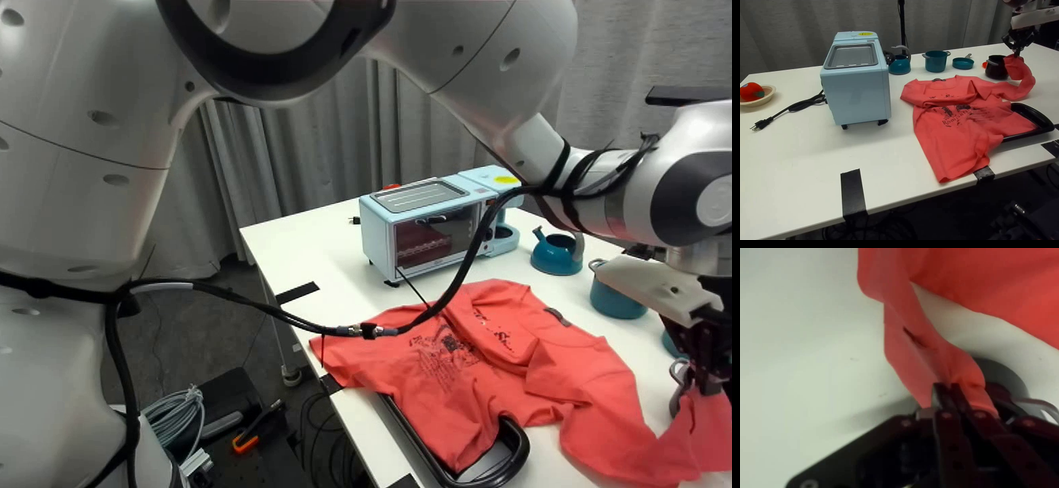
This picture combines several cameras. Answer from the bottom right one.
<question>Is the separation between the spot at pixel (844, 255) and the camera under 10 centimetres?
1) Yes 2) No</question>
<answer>2) No</answer>
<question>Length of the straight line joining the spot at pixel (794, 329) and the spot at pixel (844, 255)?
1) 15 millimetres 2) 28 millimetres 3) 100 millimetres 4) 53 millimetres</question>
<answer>3) 100 millimetres</answer>
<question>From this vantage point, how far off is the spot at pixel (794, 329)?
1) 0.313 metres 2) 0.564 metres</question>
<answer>1) 0.313 metres</answer>
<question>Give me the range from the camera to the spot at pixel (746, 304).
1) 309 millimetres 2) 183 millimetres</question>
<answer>1) 309 millimetres</answer>
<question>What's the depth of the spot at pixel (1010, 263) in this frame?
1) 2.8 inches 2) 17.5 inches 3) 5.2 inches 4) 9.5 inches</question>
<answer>4) 9.5 inches</answer>
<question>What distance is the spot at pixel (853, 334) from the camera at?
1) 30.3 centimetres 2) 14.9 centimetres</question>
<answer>1) 30.3 centimetres</answer>
